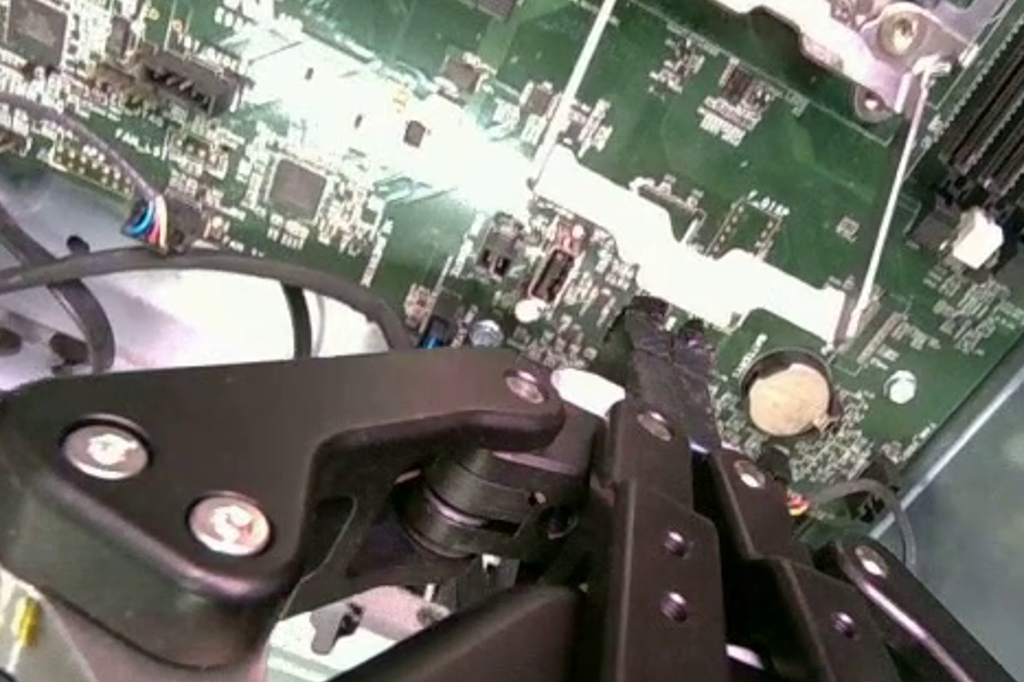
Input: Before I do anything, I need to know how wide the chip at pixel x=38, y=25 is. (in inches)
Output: I'd estimate 0.5 in.
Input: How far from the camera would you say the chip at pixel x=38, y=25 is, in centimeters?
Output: Looks like 17.5 cm.
